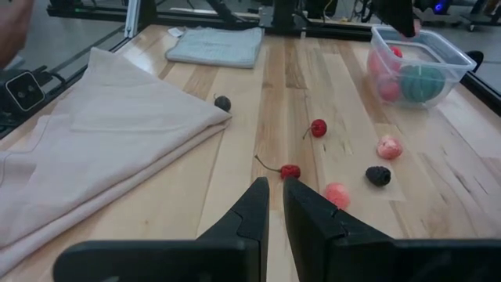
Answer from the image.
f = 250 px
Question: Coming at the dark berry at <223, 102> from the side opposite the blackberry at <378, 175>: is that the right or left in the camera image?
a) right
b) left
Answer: b)

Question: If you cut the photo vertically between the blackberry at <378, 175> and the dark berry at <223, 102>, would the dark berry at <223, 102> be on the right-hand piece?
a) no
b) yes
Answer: a)

